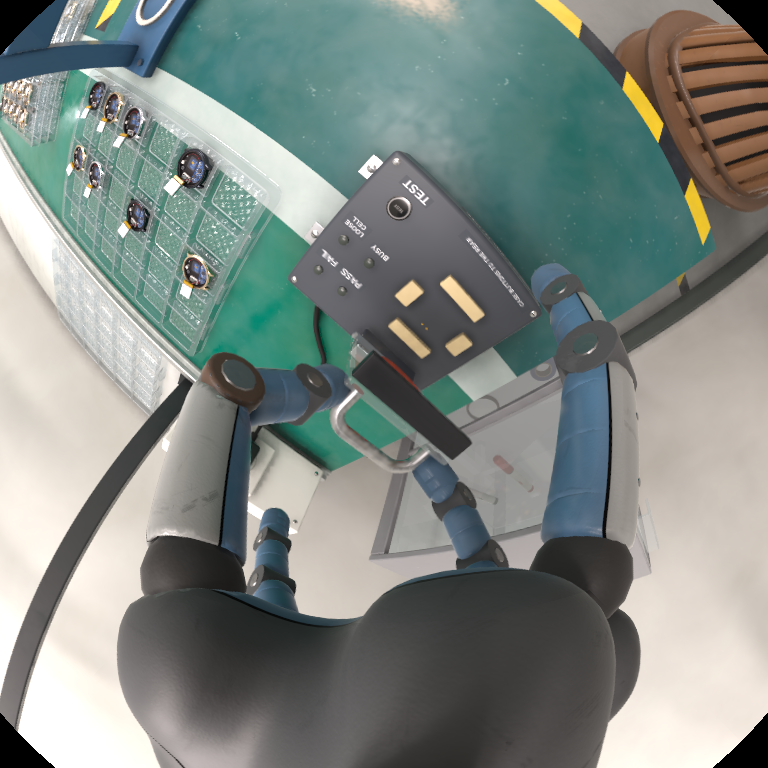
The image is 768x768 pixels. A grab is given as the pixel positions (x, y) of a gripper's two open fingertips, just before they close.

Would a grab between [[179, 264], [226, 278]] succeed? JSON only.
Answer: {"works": true}

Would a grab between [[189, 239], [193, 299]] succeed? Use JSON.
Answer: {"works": true}

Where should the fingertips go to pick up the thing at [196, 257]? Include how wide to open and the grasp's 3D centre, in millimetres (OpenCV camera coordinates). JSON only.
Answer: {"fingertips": [[194, 295], [202, 245]], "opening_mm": 73, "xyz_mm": [-220, -133, 297]}

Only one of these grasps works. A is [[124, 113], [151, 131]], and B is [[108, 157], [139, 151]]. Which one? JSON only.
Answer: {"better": "A", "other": "slips"}

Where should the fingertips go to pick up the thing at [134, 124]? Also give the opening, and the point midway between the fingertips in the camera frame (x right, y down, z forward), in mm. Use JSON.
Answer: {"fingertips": [[135, 153], [141, 97]], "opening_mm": 73, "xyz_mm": [-284, -298, 173]}

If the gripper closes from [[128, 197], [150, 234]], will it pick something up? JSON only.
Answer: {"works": true}

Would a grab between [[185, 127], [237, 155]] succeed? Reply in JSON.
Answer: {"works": false, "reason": "misses"}

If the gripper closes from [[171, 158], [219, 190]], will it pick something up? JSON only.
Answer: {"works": true}

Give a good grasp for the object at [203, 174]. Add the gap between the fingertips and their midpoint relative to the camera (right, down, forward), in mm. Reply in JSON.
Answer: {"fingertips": [[193, 137], [197, 198]], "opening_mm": 69, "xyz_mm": [-192, -220, 212]}

